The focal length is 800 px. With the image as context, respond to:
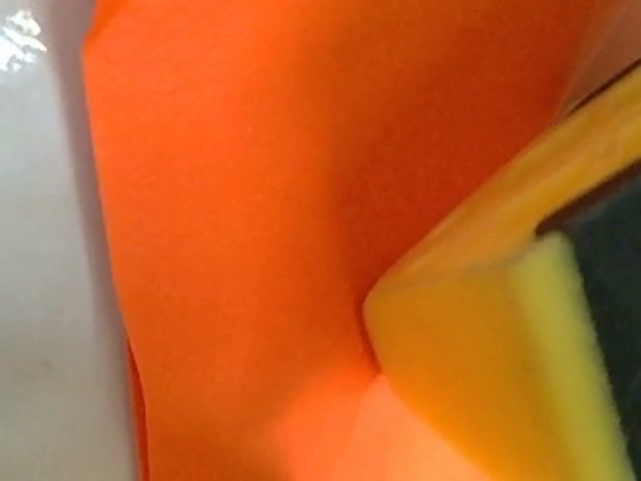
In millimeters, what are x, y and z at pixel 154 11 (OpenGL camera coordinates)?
(-17, 23, -79)

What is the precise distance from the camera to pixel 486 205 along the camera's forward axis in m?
0.091

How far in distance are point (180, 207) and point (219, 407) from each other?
2.3cm

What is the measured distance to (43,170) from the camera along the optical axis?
0.248ft

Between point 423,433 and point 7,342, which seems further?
point 423,433

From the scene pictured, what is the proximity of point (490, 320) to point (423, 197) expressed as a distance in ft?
0.133

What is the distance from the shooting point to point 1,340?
0.075 m

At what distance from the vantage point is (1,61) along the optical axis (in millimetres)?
72

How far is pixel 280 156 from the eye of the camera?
9.0cm

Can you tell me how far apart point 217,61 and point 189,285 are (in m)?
0.024

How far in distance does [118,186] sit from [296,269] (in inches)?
0.92

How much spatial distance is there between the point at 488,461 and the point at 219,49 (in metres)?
0.050

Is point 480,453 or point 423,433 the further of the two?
point 423,433

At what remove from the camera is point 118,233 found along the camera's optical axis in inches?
3.15

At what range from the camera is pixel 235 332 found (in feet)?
0.289

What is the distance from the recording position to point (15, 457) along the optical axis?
0.076m

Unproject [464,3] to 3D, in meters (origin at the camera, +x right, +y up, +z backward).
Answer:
(0.018, 0.030, -0.104)

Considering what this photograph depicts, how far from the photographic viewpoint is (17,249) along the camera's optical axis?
0.246 feet

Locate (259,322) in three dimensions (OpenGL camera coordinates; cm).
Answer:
(-0.7, -0.9, -9.0)

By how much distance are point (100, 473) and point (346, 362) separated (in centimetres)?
3.2
